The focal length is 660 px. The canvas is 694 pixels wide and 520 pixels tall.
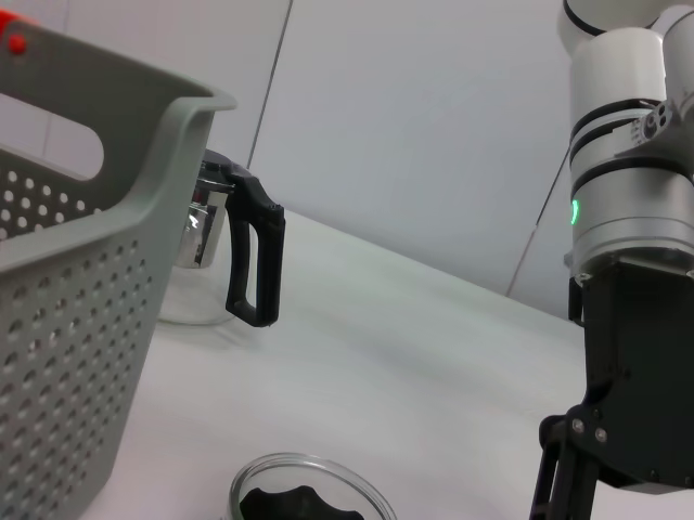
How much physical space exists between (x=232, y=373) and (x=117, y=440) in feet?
0.525

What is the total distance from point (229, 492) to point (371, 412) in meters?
0.149

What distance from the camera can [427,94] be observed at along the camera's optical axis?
0.825 metres

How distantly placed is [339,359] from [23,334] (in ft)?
1.167

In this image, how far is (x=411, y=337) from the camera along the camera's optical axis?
61.2 centimetres

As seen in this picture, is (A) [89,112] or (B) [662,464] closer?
(B) [662,464]

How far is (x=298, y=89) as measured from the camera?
0.865 metres

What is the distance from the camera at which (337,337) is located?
1.842 ft

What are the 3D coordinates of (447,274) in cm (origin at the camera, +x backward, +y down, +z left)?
(-84.8, 1.4, -13.8)

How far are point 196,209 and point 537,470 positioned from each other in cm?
30.0

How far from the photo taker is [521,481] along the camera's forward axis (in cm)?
44.0

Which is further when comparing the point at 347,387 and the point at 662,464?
the point at 347,387

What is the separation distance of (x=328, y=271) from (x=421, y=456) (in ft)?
1.027

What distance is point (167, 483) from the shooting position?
0.336 m

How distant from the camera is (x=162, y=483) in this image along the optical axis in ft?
1.097

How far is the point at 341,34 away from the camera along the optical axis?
83.3cm

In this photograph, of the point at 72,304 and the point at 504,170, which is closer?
the point at 72,304

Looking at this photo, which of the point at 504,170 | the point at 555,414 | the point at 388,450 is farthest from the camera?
the point at 504,170

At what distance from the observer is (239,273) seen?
19.41 inches

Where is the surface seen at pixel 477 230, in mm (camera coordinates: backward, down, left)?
(-852, -43, -177)

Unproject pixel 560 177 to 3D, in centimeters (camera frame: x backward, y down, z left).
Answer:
(-81.1, -10.6, -26.8)

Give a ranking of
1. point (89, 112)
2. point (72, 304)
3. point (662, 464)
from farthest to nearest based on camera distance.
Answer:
point (89, 112) > point (662, 464) > point (72, 304)

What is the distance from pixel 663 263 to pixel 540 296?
1.861 ft
